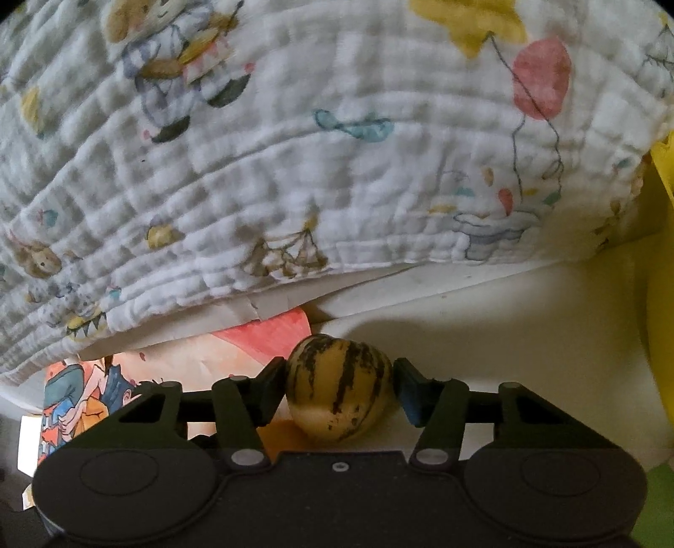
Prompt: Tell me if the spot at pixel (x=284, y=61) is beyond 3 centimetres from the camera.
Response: yes

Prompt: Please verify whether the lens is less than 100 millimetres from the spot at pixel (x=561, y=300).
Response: no

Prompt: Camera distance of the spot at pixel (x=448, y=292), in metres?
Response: 0.180

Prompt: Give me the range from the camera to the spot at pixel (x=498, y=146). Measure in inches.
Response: 3.1

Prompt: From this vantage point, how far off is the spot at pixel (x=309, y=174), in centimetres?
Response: 9.1

